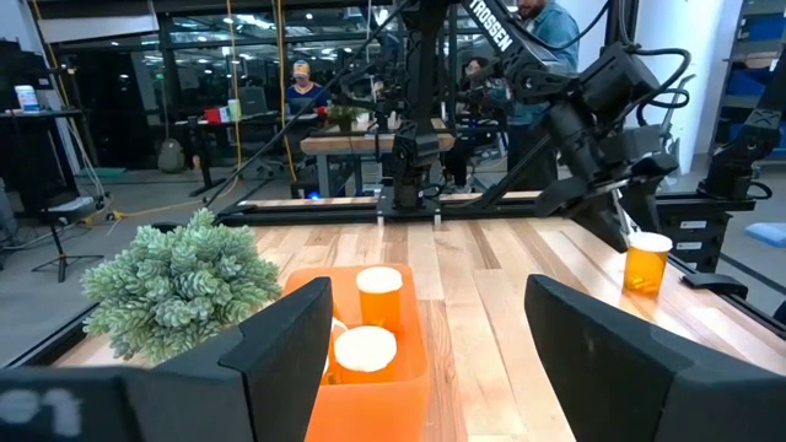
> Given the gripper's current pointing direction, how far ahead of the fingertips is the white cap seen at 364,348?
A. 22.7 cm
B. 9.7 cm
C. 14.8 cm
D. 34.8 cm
C. 14.8 cm
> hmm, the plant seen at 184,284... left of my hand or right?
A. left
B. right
A. left
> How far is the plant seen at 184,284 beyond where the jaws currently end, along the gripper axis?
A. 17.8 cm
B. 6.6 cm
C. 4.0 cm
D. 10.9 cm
A. 17.8 cm
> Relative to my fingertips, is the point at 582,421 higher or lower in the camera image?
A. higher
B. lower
B. lower
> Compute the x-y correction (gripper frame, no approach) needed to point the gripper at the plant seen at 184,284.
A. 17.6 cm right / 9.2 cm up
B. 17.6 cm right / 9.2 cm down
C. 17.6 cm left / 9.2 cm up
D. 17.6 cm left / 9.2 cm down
D. 17.6 cm left / 9.2 cm down
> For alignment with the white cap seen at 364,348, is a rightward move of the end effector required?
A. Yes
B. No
B. No
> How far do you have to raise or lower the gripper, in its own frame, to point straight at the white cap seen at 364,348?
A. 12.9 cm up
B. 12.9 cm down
B. 12.9 cm down
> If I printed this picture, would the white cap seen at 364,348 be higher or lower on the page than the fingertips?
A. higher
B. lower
B. lower
